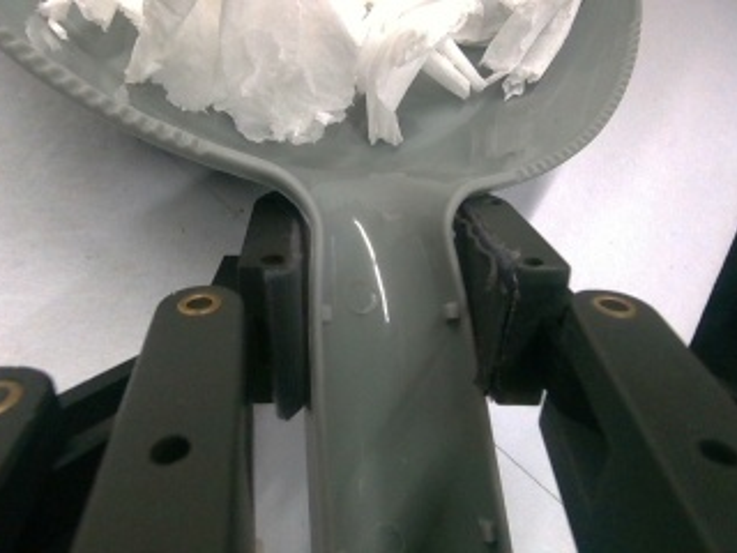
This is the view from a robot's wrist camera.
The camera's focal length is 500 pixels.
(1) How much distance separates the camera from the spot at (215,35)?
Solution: 3.9 inches
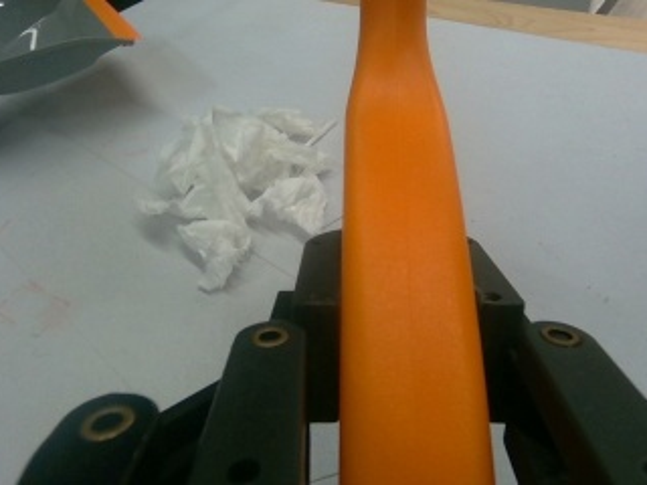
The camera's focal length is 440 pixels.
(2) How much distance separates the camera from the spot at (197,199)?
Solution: 10.6 inches
